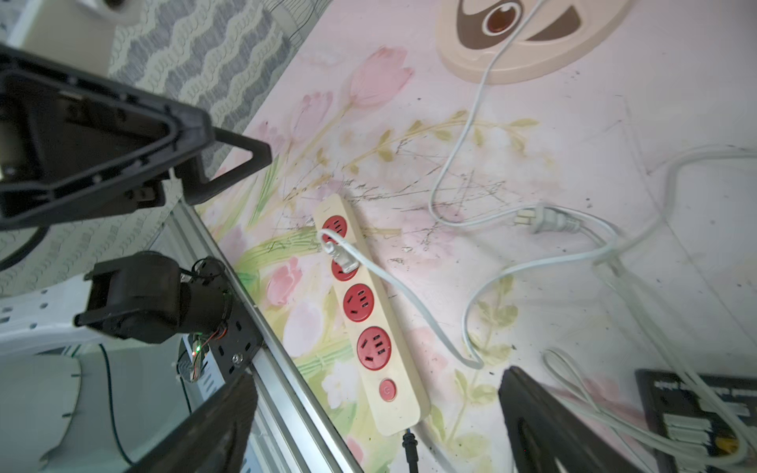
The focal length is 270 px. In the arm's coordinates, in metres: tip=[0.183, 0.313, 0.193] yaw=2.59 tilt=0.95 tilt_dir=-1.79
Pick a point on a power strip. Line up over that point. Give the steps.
Power strip: pixel (398, 398)
Going straight down, the gripper lands at: (458, 367)
Offset right in the picture ~ -0.051 m
Offset up in the picture ~ -0.024 m
Picture right, in the arm's axes = (cos(yaw), sin(yaw)) = (cos(2.59), sin(2.59)) = (-0.852, 0.524)
Picture up, in the arm's axes = (-sin(yaw), cos(yaw)) = (-0.524, -0.852)
Move = offset right * picture right + offset up * picture up = -0.051 * (-0.852, 0.524) + (-0.024) * (-0.524, -0.852) = (0.056, -0.006) m
New position = tip + move = (0.183, 0.313) + (0.056, -0.006) = (0.239, 0.307) m
Length of the move = sqrt(0.056**2 + (-0.006)**2) = 0.056 m
Lined up to begin with (within 0.02 m)? 0.056 >= 0.02, so no
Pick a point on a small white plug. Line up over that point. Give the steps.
Small white plug: pixel (542, 219)
Going straight down, the gripper lands at: (458, 367)
Offset right in the picture ~ 0.093 m
Offset up in the picture ~ 0.117 m
Picture right, in the arm's axes = (cos(yaw), sin(yaw)) = (cos(2.59), sin(2.59)) = (-0.852, 0.524)
Picture up, in the arm's axes = (-sin(yaw), cos(yaw)) = (-0.524, -0.852)
Move = offset right * picture right + offset up * picture up = 0.093 * (-0.852, 0.524) + 0.117 * (-0.524, -0.852) = (-0.141, -0.051) m
New position = tip + move = (0.183, 0.313) + (-0.141, -0.051) = (0.042, 0.262) m
Length of the move = sqrt((-0.141)**2 + (-0.051)**2) = 0.150 m
Lined up to begin with (within 0.02 m)? 0.150 >= 0.02, so no
